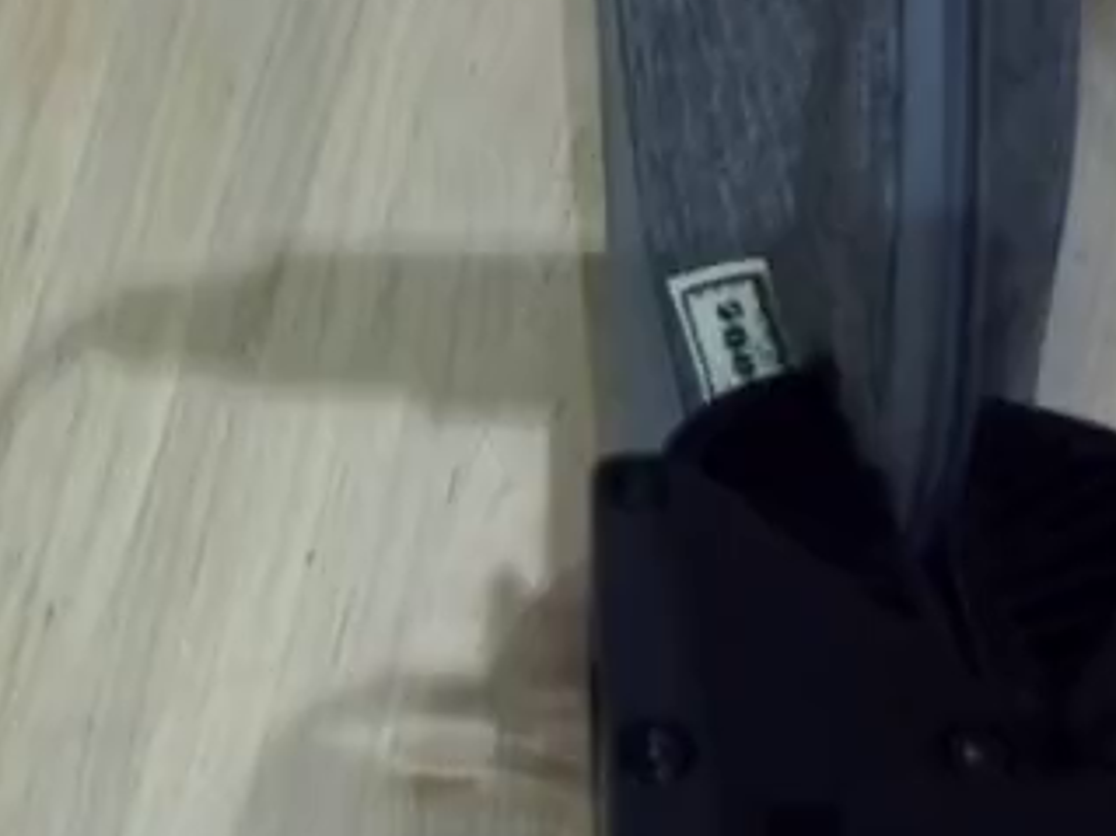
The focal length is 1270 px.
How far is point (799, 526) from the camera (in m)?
0.162
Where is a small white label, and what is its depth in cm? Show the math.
Pixel: (722, 299)
Opposite edges: (688, 338), (775, 312)
Span in the image = √((775 − 688)² + (338 − 312)²) = 91 px
Physical span ≈ 1.4 cm
Distance = focal length × physical span / span in the image = 1270 × 1.4 / 91 = 19.5 cm
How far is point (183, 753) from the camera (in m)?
0.251
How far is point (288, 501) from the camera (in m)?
0.255
